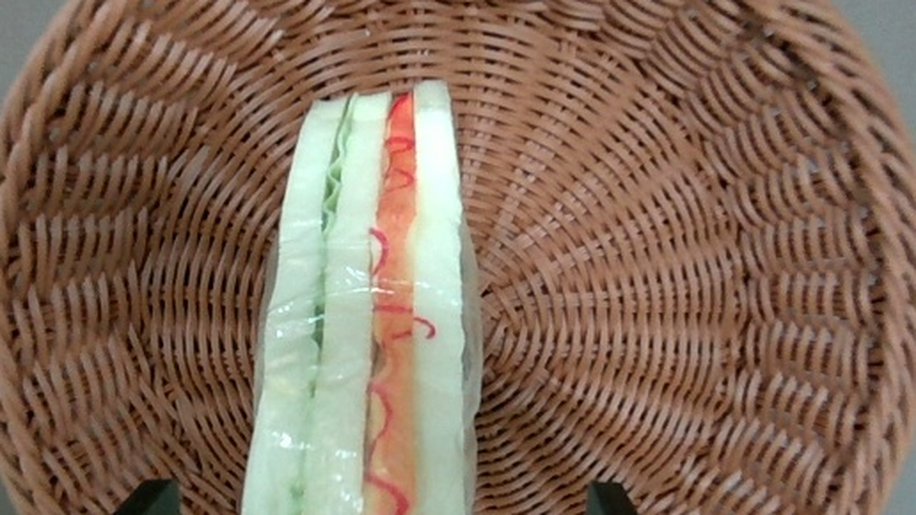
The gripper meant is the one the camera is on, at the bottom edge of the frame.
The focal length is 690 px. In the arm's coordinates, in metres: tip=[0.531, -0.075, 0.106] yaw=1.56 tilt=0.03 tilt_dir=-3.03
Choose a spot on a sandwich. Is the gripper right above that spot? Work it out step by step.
Sandwich: at (370, 370)
Where the gripper would land: (388, 492)
Error right in the picture ~ -0.003 m
Error up in the picture ~ 0.030 m
Picture right, in the arm's axes = (cos(yaw), sin(yaw)) = (cos(1.56), sin(1.56)) = (0.011, 1.000)
Picture up, in the arm's axes = (-sin(yaw), cos(yaw)) = (-1.000, 0.011)
Move = error right * picture right + error up * picture up = -0.003 * (0.011, 1.000) + 0.030 * (-1.000, 0.011) = (-0.030, -0.003) m
New position = tip + move = (0.531, -0.075) + (-0.030, -0.003) = (0.501, -0.078) m
Length of the move = sqrt((-0.030)**2 + (-0.003)**2) = 0.030 m
Lined up (within 0.02 m)? 0.030 >= 0.02, so no
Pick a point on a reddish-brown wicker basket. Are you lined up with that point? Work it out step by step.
Reddish-brown wicker basket: at (702, 265)
Where the gripper would land: (388, 492)
Error right in the picture ~ 0.107 m
Error up in the picture ~ 0.041 m
Picture right, in the arm's axes = (cos(yaw), sin(yaw)) = (cos(1.56), sin(1.56)) = (0.011, 1.000)
Picture up, in the arm's axes = (-sin(yaw), cos(yaw)) = (-1.000, 0.011)
Move = error right * picture right + error up * picture up = 0.107 * (0.011, 1.000) + 0.041 * (-1.000, 0.011) = (-0.040, 0.107) m
New position = tip + move = (0.531, -0.075) + (-0.040, 0.107) = (0.491, 0.032) m
Length of the move = sqrt((-0.040)**2 + 0.107**2) = 0.114 m
Lined up (within 0.02 m)? 0.114 >= 0.02, so no
